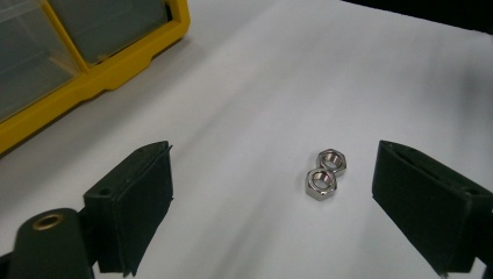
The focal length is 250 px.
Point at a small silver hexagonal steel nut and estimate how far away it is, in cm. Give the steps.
Location: (321, 184)
Endpoints: (306, 184), (336, 184)
Size in the image = 336 - 306 = 30 px
Actual size: about 2.2 cm
Distance = focal length * actual size / size in the image = 250 * 2.2 / 30 = 18.3 cm
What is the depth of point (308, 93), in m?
0.255
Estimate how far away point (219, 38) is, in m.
0.318
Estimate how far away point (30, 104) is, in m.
0.209
